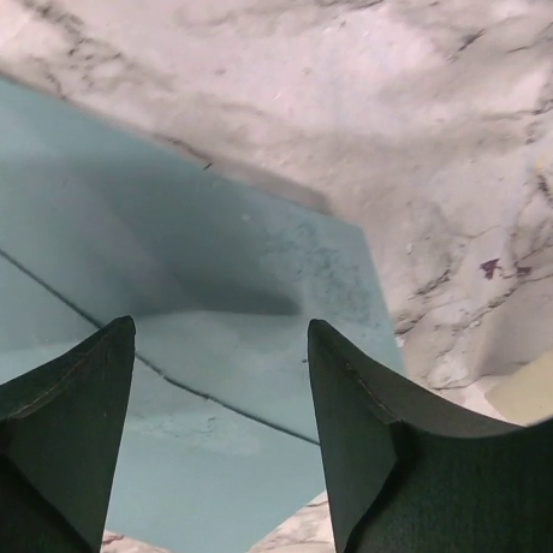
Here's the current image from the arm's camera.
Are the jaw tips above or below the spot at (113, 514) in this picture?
above

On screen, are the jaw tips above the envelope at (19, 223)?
no

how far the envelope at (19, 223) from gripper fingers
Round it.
approx. 7 centimeters

